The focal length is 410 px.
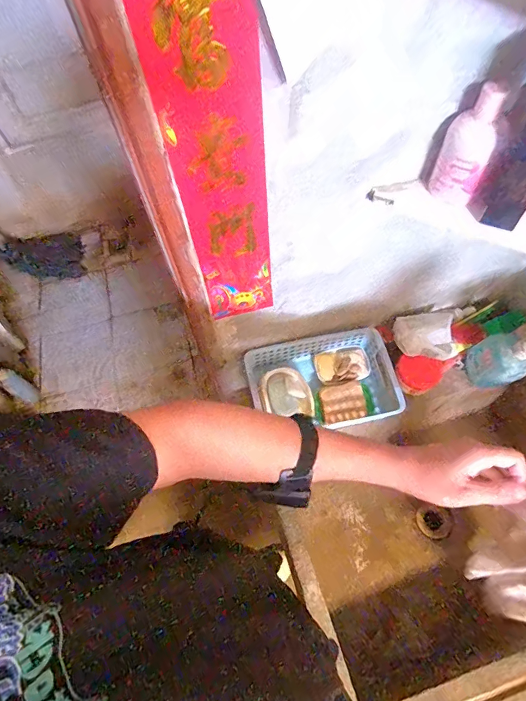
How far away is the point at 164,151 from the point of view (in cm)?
41.2

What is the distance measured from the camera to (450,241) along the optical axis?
26.02 inches

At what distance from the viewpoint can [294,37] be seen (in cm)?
34.6

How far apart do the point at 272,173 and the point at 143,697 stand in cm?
49.8

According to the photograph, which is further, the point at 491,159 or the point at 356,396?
the point at 356,396

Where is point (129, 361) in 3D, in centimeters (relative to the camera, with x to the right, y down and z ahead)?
(-25.9, 2.2, 80.3)

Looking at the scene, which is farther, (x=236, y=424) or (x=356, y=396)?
(x=356, y=396)

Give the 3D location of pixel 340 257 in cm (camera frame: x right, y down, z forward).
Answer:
(11.6, -13.9, 61.9)

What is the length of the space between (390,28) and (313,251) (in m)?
0.271

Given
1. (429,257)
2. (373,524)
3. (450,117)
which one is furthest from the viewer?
(373,524)

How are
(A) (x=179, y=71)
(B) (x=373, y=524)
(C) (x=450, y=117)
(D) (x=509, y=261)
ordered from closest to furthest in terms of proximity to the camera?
(A) (x=179, y=71)
(C) (x=450, y=117)
(D) (x=509, y=261)
(B) (x=373, y=524)

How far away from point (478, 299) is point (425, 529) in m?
0.490

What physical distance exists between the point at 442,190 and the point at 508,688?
70.2 centimetres

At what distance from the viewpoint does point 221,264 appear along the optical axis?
56.5 cm

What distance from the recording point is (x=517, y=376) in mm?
735

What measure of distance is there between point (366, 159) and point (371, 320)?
37.6 cm

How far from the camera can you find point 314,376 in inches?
32.74

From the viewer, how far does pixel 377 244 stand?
2.041ft

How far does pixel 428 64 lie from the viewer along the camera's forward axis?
15.99 inches

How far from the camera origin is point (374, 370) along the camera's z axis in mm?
818

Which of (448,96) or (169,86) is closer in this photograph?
(169,86)

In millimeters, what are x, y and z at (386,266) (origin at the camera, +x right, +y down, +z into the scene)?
(202, -138, 677)

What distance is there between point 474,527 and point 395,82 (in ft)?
2.664
